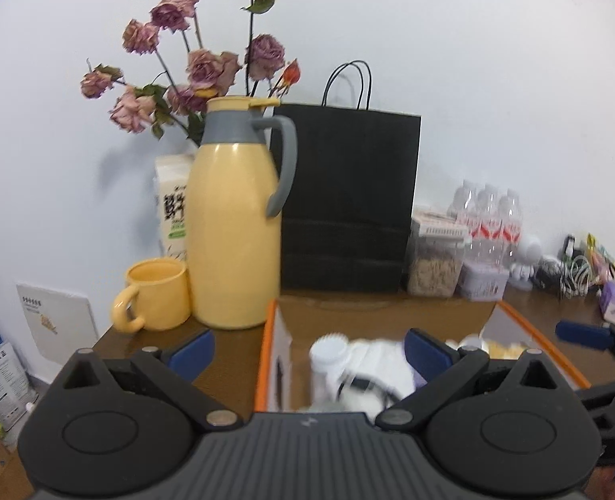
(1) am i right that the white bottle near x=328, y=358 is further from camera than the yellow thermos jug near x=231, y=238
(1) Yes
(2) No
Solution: 2
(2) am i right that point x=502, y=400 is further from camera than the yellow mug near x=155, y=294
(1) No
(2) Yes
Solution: 1
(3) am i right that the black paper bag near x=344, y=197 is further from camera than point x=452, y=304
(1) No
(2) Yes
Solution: 2
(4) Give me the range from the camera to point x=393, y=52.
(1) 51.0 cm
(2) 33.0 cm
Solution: 1
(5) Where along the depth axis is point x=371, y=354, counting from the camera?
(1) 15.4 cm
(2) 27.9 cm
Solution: 2
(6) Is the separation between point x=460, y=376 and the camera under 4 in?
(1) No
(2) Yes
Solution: 2
